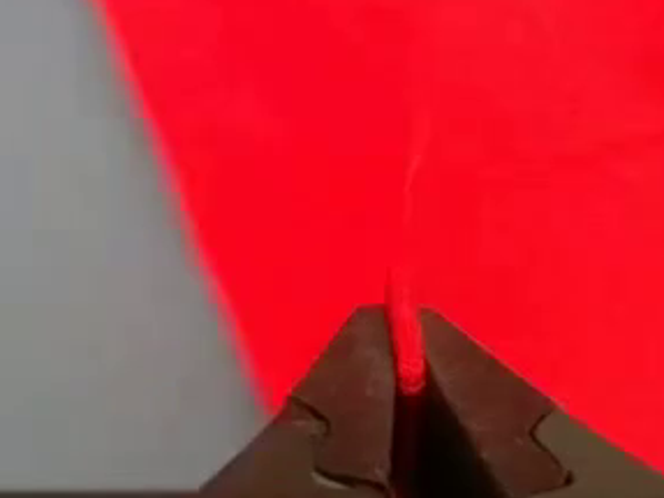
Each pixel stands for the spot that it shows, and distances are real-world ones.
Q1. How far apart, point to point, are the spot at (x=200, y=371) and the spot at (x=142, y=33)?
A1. 9.9 centimeters

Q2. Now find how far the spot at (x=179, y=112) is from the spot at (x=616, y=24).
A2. 12.6 centimeters

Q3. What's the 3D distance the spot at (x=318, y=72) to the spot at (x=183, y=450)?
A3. 10.5 centimeters

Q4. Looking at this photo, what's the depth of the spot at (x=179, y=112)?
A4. 20.8 centimeters

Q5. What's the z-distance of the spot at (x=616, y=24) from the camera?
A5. 21.3 centimeters

